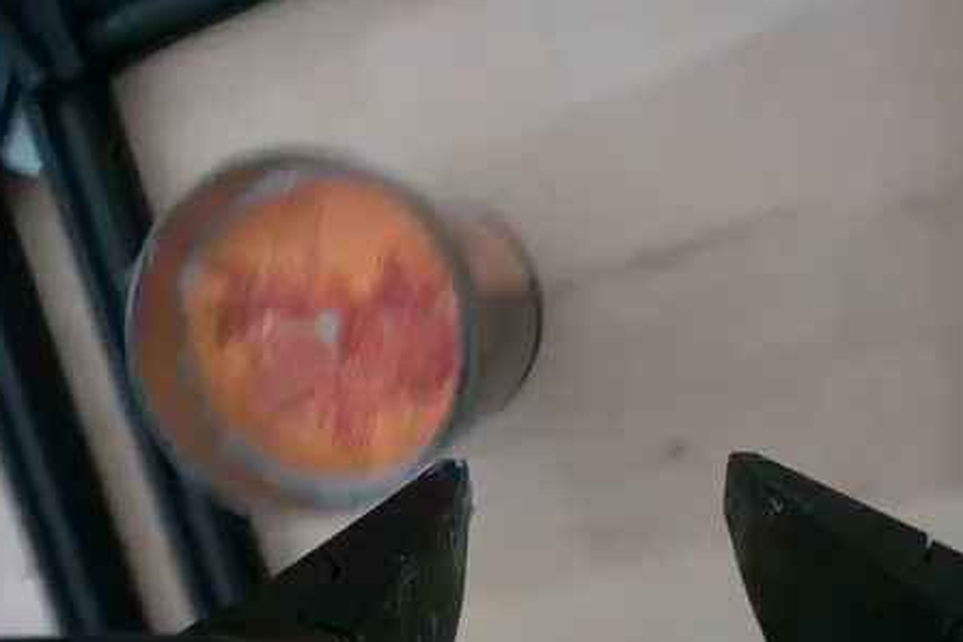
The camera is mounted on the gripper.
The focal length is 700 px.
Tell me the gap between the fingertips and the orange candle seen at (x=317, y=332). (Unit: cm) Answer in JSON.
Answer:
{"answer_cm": 6.3}
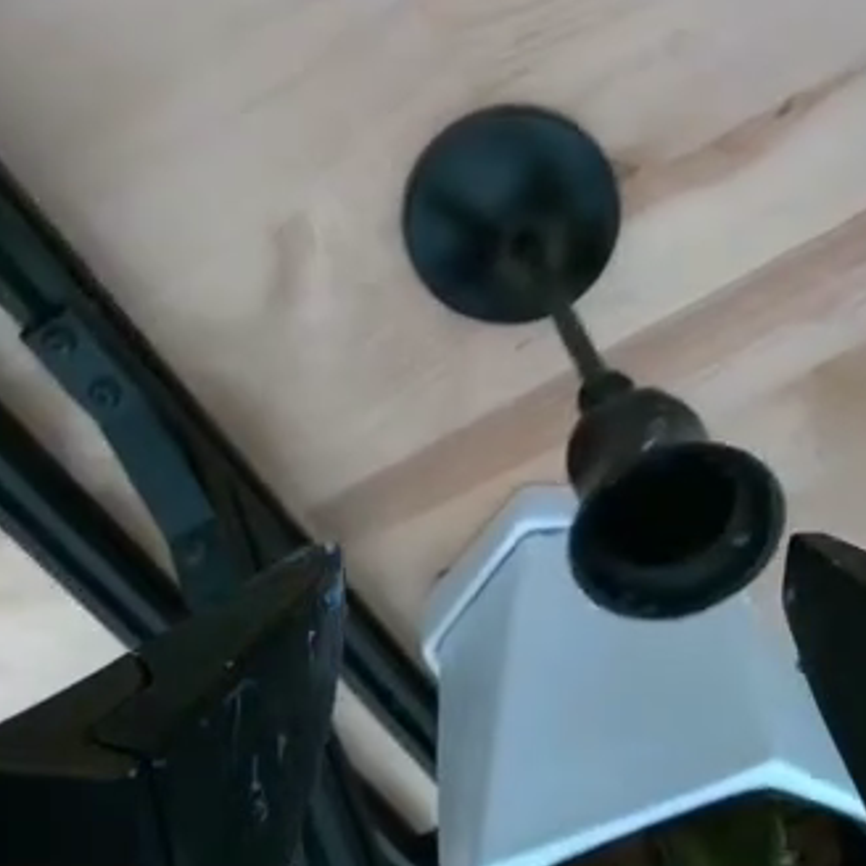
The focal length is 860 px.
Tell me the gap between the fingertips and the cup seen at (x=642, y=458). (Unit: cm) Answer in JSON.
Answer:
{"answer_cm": 3.1}
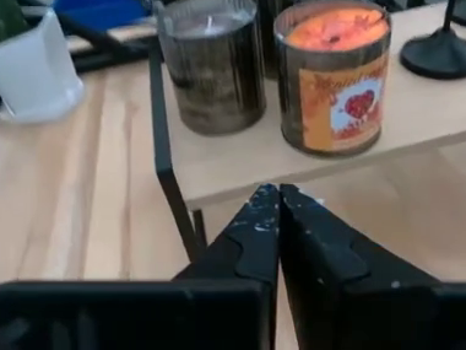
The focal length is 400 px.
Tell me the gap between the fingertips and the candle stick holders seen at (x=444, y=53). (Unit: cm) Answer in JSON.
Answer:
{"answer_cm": 30.2}
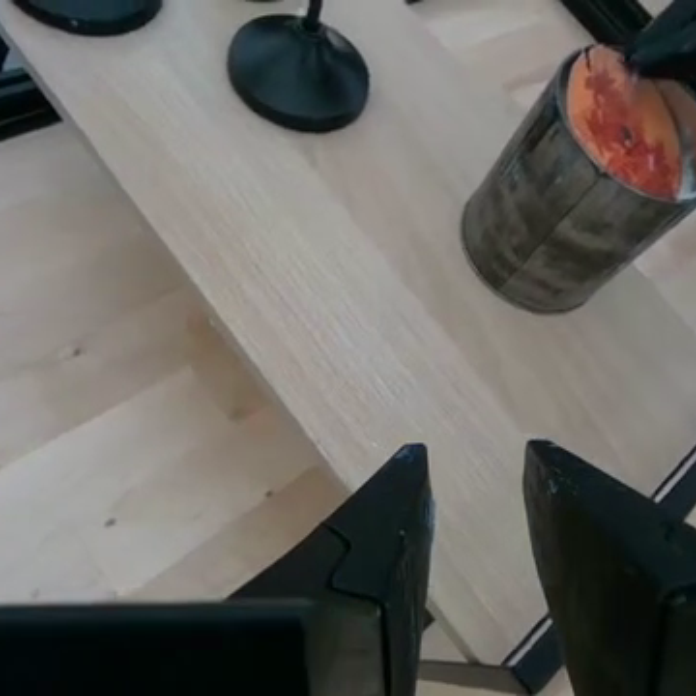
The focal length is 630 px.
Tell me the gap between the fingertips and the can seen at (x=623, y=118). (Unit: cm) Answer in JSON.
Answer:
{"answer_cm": 17.4}
